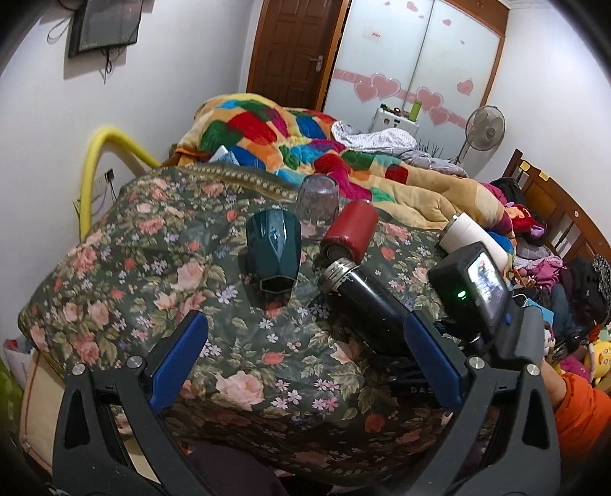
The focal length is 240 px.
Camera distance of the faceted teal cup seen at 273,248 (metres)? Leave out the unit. 0.26
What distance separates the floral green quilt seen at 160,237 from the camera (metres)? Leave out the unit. 0.35
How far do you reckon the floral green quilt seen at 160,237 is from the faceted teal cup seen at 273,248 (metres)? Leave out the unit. 0.23
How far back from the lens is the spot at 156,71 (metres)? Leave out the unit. 0.92
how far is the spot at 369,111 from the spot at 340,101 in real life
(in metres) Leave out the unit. 0.28
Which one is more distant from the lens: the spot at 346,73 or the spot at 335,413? spot at 346,73
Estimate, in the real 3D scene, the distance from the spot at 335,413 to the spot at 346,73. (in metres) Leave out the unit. 2.28
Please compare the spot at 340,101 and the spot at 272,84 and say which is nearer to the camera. spot at 340,101
